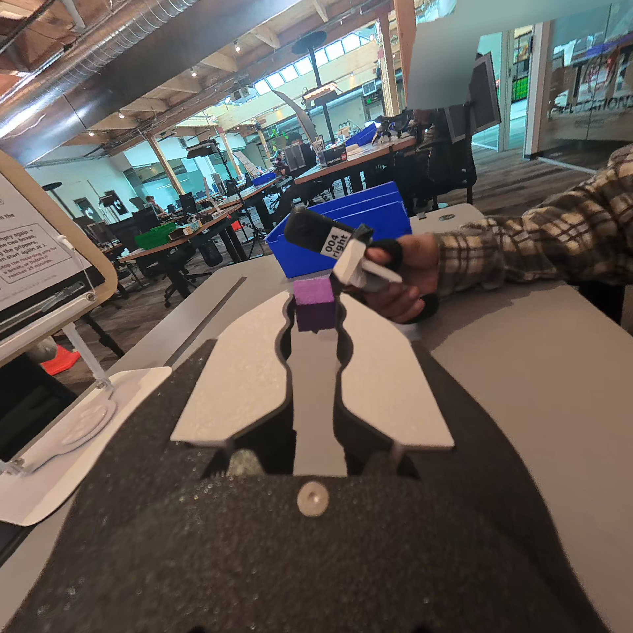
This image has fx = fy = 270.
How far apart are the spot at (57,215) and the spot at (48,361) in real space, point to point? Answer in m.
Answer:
3.19
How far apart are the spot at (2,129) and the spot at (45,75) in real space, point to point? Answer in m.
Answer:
1.31
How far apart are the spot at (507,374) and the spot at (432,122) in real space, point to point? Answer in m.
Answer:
2.12
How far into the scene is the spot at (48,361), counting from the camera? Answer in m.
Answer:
2.58
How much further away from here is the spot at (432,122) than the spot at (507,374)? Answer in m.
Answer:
1.53
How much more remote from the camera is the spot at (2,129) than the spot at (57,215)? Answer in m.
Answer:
3.54
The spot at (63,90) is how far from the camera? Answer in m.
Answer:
3.56
